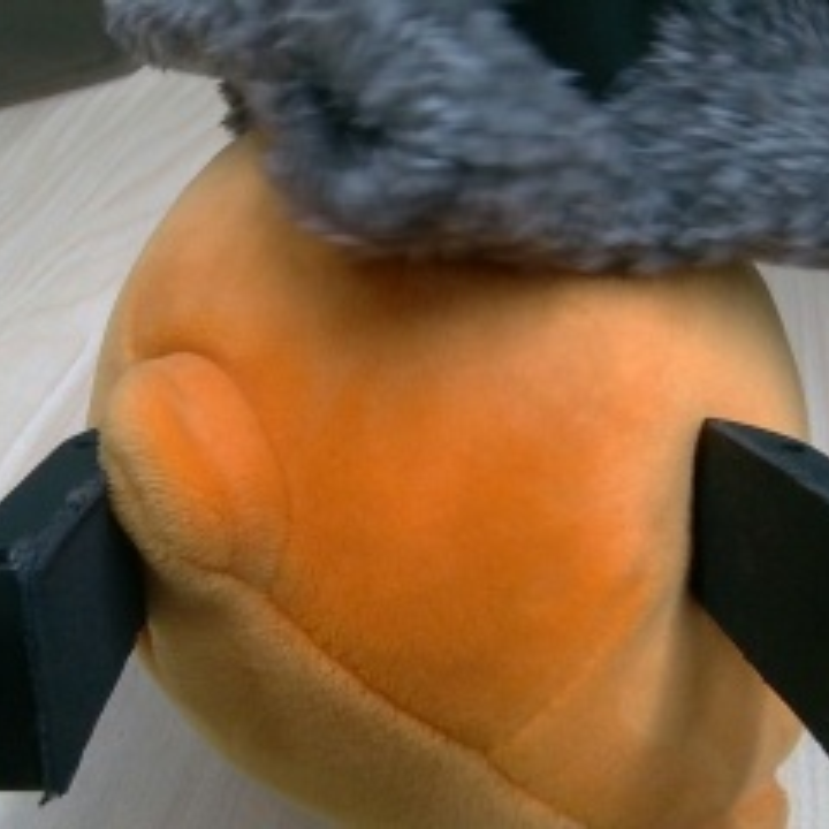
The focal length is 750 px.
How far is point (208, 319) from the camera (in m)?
0.083
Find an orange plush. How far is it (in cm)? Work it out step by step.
Position in the image: (398, 426)
Opposite edges: (113, 476), (690, 489)
Size in the image = sqrt((690 - 113)**2 + (489 - 476)**2) = 577 px
Real size ~ 6.2 cm
Depth = focal length * real size / size in the image = 750 * 6.2 / 577 = 8.1 cm
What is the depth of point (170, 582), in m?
0.081
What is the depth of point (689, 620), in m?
0.085
